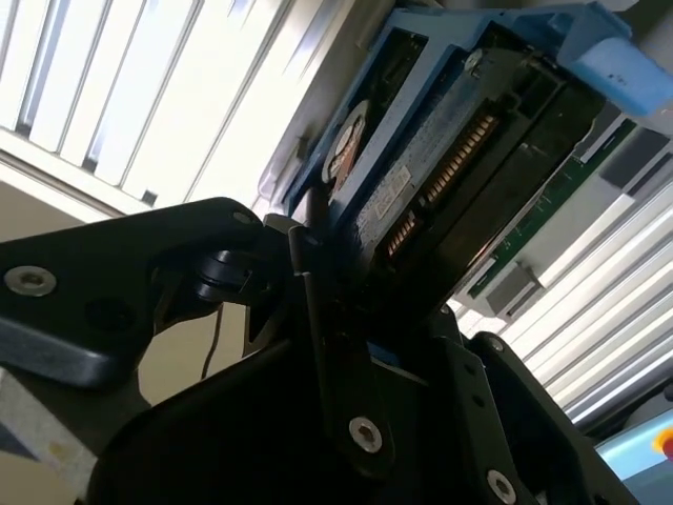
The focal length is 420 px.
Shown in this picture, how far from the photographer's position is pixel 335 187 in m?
0.161

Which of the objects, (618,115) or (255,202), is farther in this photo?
(255,202)

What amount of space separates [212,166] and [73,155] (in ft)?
0.293

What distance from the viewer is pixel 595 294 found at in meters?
0.313

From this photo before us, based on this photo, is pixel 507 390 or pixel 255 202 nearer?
pixel 507 390

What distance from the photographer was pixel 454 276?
0.343 ft

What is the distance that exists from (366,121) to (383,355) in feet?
0.305

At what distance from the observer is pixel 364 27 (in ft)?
0.715

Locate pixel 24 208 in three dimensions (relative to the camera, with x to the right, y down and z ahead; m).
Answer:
(-0.212, -0.028, 0.282)

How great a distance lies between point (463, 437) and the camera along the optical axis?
0.249 ft

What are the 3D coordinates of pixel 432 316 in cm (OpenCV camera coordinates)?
(2.6, 1.7, 11.1)

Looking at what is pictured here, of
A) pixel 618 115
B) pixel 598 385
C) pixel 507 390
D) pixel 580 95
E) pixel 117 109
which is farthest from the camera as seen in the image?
pixel 598 385

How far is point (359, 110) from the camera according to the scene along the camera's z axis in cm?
17.5

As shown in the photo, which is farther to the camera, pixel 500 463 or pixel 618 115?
pixel 618 115

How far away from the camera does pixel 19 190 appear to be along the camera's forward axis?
10.85 inches

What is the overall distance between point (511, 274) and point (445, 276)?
20.5cm

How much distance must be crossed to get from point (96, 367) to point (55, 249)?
0.026 metres

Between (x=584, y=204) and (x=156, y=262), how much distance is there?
0.270 metres

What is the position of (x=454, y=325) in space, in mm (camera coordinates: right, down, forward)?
(35, 22, 122)

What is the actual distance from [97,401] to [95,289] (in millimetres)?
19

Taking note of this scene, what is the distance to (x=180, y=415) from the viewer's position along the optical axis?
0.064 metres

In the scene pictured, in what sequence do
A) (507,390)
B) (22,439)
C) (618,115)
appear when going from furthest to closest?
(618,115) → (507,390) → (22,439)

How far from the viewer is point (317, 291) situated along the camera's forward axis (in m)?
0.097
